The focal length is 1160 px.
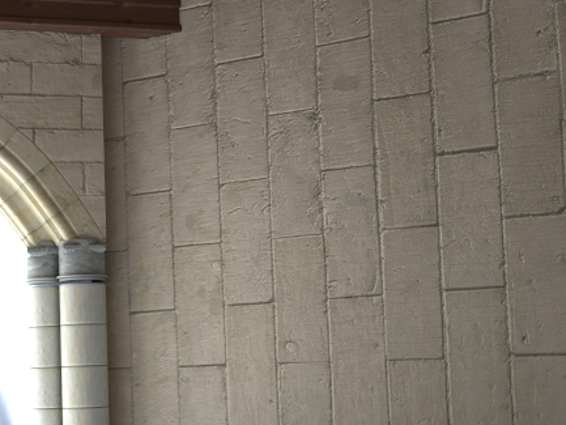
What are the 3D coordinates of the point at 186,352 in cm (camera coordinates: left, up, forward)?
(54, -78, 643)

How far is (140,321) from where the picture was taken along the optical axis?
659 centimetres

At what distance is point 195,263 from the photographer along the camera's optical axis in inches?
255

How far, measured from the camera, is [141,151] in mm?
6714

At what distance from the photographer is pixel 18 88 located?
6471mm

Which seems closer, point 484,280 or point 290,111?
point 484,280

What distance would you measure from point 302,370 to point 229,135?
137 centimetres

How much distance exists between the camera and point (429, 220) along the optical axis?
590 cm

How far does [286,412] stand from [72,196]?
1.70 metres

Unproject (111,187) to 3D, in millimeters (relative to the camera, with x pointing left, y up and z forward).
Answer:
(1004, 145, 6780)

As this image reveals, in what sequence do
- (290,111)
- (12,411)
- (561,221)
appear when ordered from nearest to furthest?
(561,221)
(290,111)
(12,411)

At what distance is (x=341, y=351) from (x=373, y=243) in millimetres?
579

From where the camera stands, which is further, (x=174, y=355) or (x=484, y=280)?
(x=174, y=355)

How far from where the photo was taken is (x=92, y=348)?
635 centimetres

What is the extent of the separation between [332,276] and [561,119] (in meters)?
1.38

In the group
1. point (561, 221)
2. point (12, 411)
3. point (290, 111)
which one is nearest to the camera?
point (561, 221)

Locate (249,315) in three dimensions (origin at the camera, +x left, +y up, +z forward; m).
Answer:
(0.19, -0.56, 6.28)

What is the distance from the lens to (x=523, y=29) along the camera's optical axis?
19.0 ft

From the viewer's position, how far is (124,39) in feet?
22.5

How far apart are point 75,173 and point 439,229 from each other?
6.81 ft

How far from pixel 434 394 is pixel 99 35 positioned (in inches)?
109

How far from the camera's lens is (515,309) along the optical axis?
565 cm

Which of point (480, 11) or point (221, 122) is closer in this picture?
point (480, 11)
